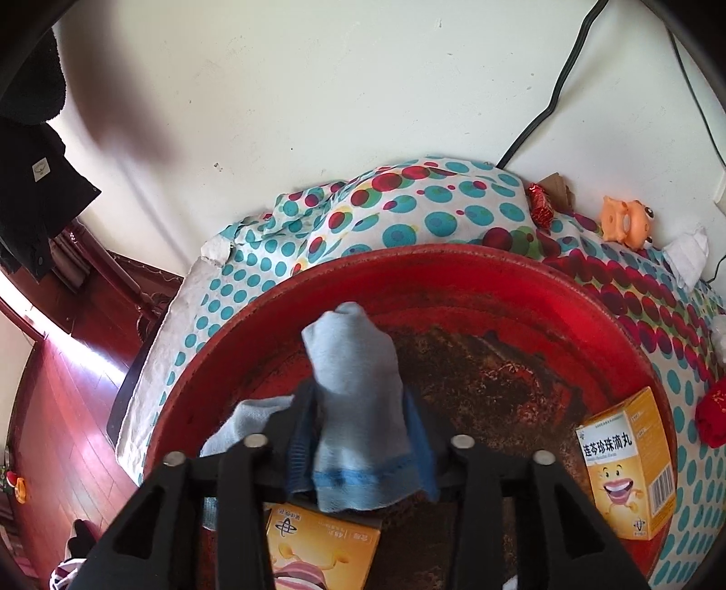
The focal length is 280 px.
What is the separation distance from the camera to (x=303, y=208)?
364 mm

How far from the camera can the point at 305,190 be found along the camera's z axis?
0.364 metres

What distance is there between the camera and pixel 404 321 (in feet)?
0.602

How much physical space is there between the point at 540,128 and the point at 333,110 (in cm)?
23.0

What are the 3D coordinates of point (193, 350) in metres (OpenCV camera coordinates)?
(-0.251, 0.057, 0.370)

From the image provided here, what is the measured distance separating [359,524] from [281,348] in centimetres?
11.8

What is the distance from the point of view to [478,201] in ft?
0.683

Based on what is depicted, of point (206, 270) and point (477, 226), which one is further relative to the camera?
point (206, 270)

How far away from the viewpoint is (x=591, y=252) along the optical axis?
0.199m

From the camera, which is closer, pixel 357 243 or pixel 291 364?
pixel 291 364

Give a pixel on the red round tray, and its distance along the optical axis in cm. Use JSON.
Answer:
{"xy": [454, 263], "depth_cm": 16.9}

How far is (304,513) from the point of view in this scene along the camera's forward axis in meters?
0.100

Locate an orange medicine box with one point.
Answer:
[631,468]

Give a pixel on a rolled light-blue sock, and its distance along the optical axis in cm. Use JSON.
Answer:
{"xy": [354, 400], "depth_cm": 11.0}

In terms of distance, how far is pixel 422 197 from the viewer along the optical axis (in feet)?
0.705

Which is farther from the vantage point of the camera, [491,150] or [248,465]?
[491,150]

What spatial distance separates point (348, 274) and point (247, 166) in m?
0.352

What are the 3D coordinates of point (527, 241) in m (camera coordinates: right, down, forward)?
(0.136, -0.058, 0.190)

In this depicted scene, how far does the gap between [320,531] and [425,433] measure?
0.072 m

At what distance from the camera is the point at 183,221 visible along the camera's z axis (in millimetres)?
610
